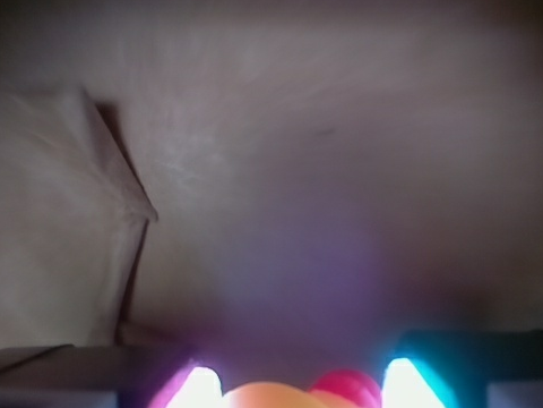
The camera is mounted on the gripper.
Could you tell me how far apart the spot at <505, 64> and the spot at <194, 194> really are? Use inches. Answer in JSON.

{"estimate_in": 2.7}

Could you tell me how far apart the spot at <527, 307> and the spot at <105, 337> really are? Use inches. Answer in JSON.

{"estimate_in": 3.9}

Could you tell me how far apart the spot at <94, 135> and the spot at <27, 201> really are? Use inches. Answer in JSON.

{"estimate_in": 0.9}

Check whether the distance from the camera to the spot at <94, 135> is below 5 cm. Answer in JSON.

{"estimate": false}

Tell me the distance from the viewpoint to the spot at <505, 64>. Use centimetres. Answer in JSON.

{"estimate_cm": 7.2}

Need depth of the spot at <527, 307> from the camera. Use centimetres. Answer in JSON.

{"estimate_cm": 7.8}

